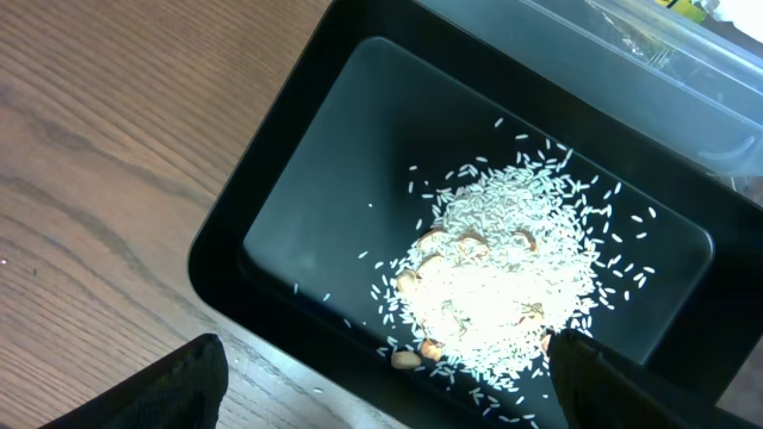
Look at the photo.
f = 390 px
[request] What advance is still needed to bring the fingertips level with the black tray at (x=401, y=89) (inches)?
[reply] 6.6 inches
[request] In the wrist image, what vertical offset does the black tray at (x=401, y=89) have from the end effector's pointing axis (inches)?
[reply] 1.5 inches up
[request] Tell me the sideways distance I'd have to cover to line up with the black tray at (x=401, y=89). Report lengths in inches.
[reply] 0.4 inches right
